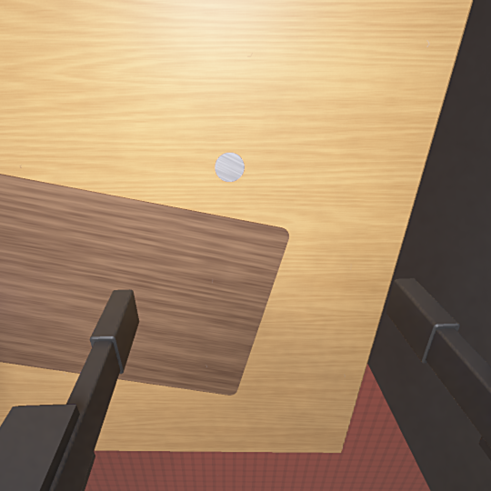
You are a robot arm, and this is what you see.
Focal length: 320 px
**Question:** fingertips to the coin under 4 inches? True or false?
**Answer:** False.

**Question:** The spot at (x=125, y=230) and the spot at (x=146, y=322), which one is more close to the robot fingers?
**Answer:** spot at (x=125, y=230)

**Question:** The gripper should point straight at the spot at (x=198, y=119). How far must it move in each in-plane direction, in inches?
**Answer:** 1.2 to the left, then 2.2 up

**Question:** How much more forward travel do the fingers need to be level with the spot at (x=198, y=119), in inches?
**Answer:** 5.5

